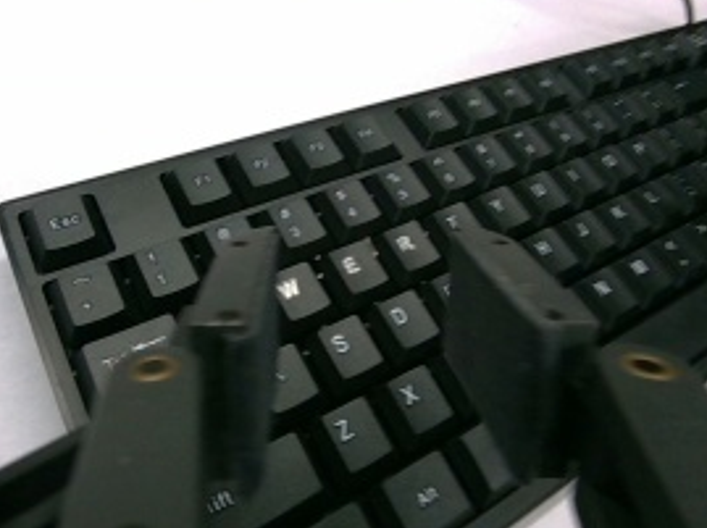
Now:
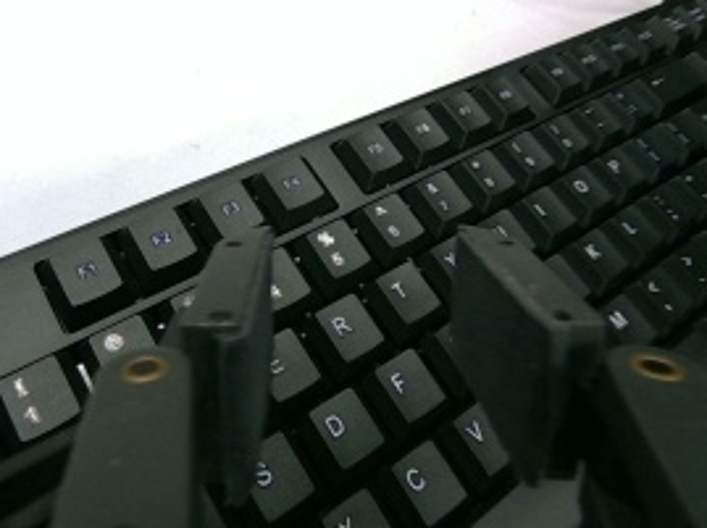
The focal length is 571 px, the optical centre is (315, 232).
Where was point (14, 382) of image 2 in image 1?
[147, 254]
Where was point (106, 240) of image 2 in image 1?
[218, 161]
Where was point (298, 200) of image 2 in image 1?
[370, 147]
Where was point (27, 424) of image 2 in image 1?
[157, 284]
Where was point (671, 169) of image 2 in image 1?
[690, 156]
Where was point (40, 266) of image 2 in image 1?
[165, 176]
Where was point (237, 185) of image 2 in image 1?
[322, 131]
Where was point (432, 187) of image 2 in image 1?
[481, 148]
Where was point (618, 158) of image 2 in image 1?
[643, 142]
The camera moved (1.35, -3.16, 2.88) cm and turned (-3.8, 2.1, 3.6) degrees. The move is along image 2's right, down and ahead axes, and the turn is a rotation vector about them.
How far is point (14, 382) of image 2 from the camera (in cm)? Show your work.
Match in image 1: (147, 254)
Lens distortion: small
Without the rotation = (147, 254) rotated by (3.8, -2.1, -3.6) degrees = (125, 227)
Disparity in y = 227 - 382 = -155 px
Pixels from centre = 227 - 232 = -5 px
Depth = (focal length * move down - pixels from centre * move ahead) / disparity = (571 * (-3.16) - (-5) * 2.88) / (-155) = (-1804.36 - (-14.4)) / (-155) = -1789.96 / (-155) = 11.5 cm
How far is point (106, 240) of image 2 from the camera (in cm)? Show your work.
Match in image 1: (218, 161)
Lens distortion: small
Without the rotation = (218, 161) rotated by (3.8, -2.1, -3.6) degrees = (190, 129)
Disparity in y = 129 - 240 = -111 px
Pixels from centre = 129 - 232 = -103 px
Depth = (focal length * move down - pixels from centre * move ahead) / disparity = (571 * (-3.16) - (-103) * 2.88) / (-111) = (-1804.36 - (-296.64)) / (-111) = -1507.72 / (-111) = 13.6 cm
